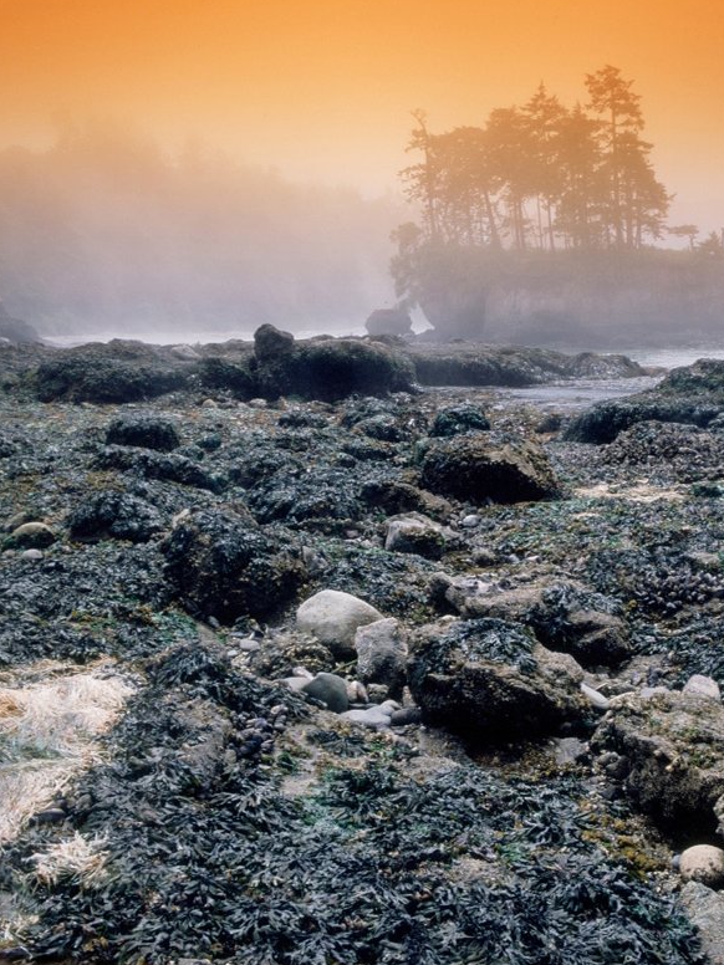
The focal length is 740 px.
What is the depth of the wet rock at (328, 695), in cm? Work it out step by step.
Edge pixels: (304, 685), (349, 708)
Physical size: about 32.5 cm
Apparent size = sqrt((349 - 304)^2 + (708 - 685)^2) = 51 px
Depth = focal length * physical size / apparent size = 740 * 32.5 / 51 = 471.6 cm
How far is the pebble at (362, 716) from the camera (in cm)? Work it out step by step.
Edge pixels: (340, 716), (391, 716)
Physical size: about 31.4 cm
Apparent size = 391 - 340 = 51 px
Depth = focal length * physical size / apparent size = 740 * 31.4 / 51 = 455.6 cm
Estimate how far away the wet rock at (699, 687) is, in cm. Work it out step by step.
Edge pixels: (682, 688), (721, 695)
Physical size: about 25.5 cm
Apparent size = sqrt((721 - 682)^2 + (695 - 688)^2) = 40 px
Depth = focal length * physical size / apparent size = 740 * 25.5 / 40 = 471.8 cm
